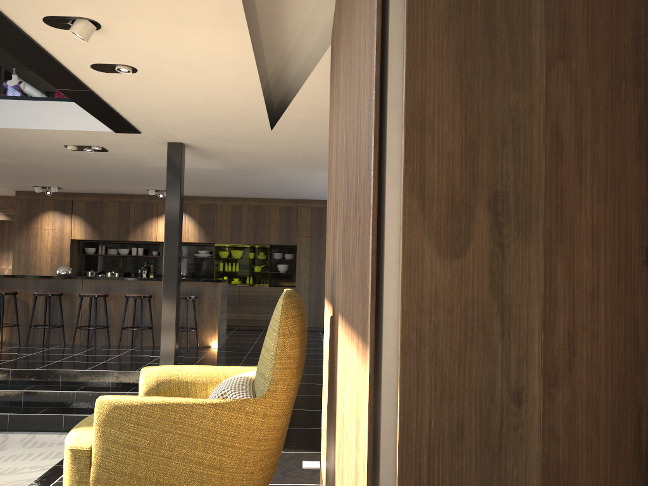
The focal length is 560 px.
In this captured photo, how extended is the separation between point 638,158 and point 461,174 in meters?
0.38

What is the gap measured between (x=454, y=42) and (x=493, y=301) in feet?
1.83

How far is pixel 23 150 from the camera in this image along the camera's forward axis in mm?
7379

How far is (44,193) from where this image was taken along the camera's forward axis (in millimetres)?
11437

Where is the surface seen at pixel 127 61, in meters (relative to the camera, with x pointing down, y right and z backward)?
(-1.39, -1.44, -4.11)

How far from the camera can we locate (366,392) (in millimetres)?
1186

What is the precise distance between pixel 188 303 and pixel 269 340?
256 inches

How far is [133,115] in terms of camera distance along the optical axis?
18.3 feet

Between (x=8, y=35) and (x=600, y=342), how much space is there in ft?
13.0

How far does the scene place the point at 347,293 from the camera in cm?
178

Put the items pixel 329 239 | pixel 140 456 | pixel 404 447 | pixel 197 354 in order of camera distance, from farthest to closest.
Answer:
pixel 197 354, pixel 329 239, pixel 140 456, pixel 404 447

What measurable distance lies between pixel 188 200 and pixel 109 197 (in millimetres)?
1609

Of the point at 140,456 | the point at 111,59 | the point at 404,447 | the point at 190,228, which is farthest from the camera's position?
the point at 190,228

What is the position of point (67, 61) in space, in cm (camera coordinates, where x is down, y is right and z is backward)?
(-140, -189, -414)

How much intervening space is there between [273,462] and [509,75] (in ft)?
5.91

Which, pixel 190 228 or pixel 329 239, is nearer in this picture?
pixel 329 239

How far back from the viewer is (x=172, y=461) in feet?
7.11

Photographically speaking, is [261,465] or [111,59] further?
[111,59]

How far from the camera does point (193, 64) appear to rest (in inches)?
163

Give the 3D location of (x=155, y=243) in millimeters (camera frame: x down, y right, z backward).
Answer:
(-157, -3567, -11914)

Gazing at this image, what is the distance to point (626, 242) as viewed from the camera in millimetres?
1195

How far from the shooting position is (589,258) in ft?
3.91

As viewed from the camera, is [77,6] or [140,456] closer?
[140,456]
